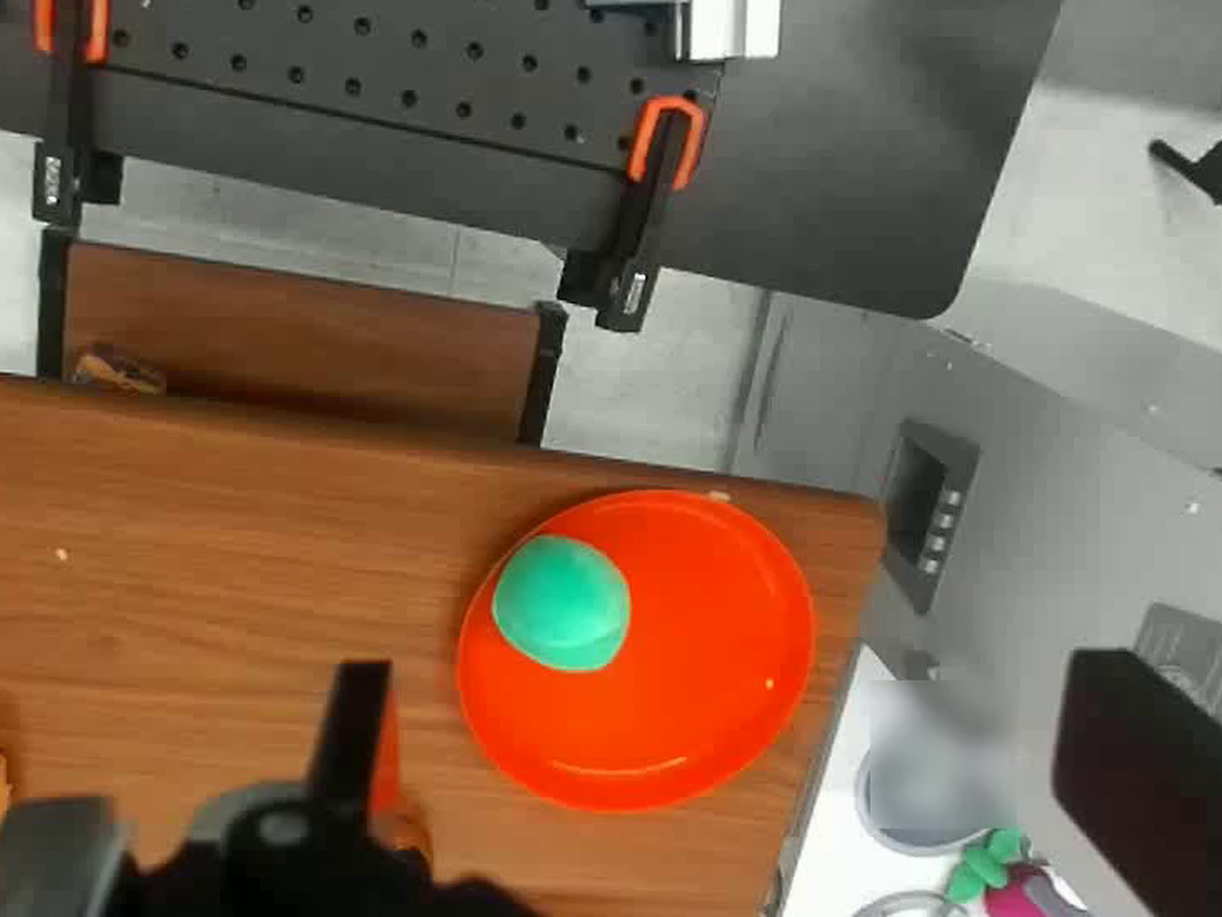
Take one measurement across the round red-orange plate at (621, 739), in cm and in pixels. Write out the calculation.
Real size ≈ 18.7 cm
Edge pixels: (507, 774), (766, 529)
Apparent size = √((766 − 507)² + (774 − 529)²) = 357 px
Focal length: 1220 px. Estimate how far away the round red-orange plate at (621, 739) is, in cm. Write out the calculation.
Distance from the camera = focal length × real size ÷ apparent size = 1220 × 18.7 ÷ 357 = 63.9 cm
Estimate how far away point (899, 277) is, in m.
0.613
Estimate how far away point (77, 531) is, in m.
0.579
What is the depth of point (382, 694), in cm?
14.4
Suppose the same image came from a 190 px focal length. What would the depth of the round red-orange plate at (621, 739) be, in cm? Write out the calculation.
Distance from the camera = focal length × real size ÷ apparent size = 190 × 18.7 ÷ 357 = 10.0 cm
